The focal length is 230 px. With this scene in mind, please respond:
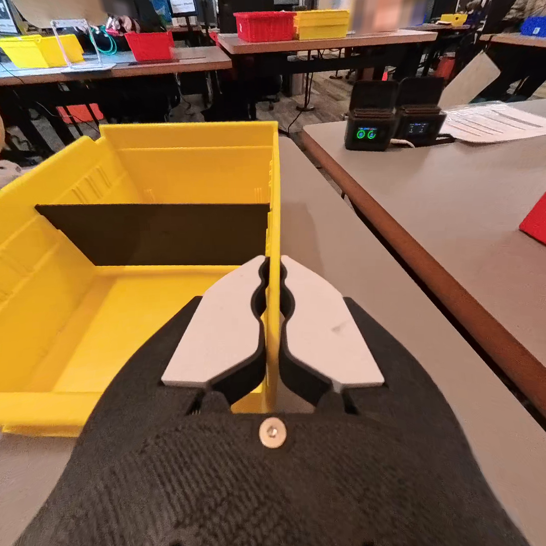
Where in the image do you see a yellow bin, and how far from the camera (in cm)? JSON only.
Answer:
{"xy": [88, 310], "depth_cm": 22.4}

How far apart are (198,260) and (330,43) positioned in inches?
63.55

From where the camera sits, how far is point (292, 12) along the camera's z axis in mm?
1182

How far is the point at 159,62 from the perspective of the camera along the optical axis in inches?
46.57

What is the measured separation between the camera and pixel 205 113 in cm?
171.0

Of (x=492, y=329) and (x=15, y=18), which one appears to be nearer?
(x=492, y=329)

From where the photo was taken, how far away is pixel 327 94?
3537mm

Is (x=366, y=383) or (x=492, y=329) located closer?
(x=366, y=383)

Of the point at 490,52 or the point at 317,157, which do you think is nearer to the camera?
the point at 317,157

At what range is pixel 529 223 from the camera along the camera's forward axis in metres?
0.250

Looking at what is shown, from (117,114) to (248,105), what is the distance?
0.838 m

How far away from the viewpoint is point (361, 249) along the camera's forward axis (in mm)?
270

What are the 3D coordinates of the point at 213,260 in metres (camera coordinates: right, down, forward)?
(-0.064, -0.013, 0.249)

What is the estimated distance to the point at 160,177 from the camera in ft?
1.022

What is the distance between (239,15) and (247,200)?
1603mm

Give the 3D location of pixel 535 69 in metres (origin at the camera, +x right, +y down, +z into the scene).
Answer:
(2.342, -1.817, 2.045)

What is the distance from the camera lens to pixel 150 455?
47 millimetres

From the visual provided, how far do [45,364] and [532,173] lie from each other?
64.8 centimetres

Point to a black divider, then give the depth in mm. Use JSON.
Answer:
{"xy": [162, 233], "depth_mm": 222}
